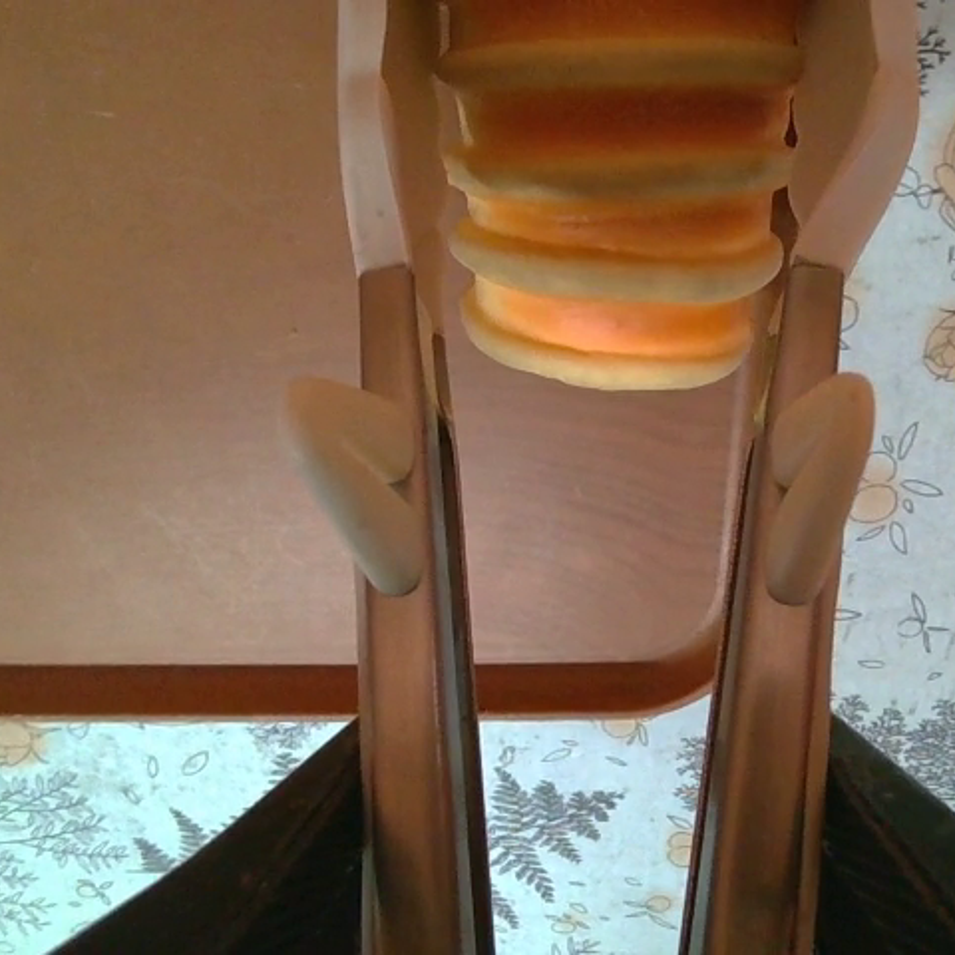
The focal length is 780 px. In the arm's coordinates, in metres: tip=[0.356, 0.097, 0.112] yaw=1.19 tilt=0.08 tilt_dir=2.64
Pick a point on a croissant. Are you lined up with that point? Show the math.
Croissant: pixel (621, 160)
Spot straight below the gripper: (580, 465)
Offset right in the image ≈ 0.006 m
Offset up in the image ≈ 0.067 m
Image right, in the arm's axes = (cos(yaw), sin(yaw)) = (cos(1.19), sin(1.19)) = (0.372, 0.928)
Image up, in the arm's axes = (-sin(yaw), cos(yaw)) = (-0.928, 0.372)
Move = offset right * image right + offset up * image up = 0.006 * (0.372, 0.928) + 0.067 * (-0.928, 0.372) = (-0.060, 0.030) m
New position = tip + move = (0.356, 0.097) + (-0.060, 0.030) = (0.296, 0.127) m
Distance to move = sqrt((-0.060)^2 + 0.030^2) = 0.067 m
Lined up (within 0.02 m)? 0.067 >= 0.02, so no
